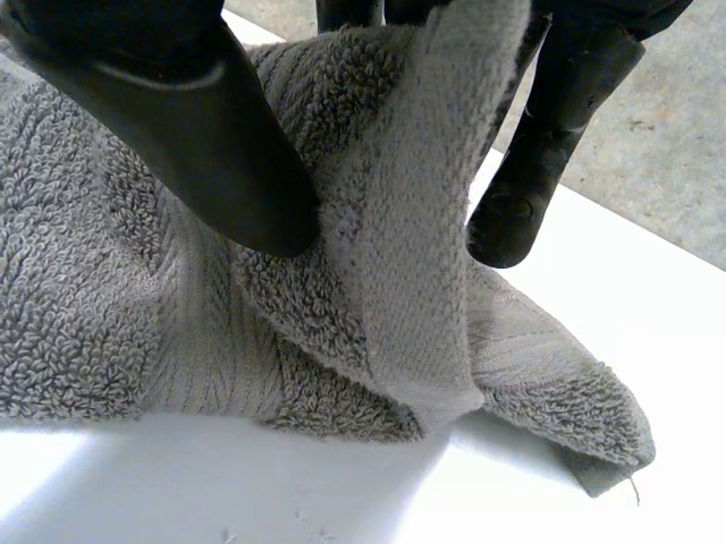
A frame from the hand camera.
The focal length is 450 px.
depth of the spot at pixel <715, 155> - 0.540 m.
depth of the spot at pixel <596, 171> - 0.595 m.
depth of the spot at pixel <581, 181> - 0.606 m.
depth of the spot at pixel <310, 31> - 0.659 m.
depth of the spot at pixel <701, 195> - 0.562 m.
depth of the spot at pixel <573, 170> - 0.602 m.
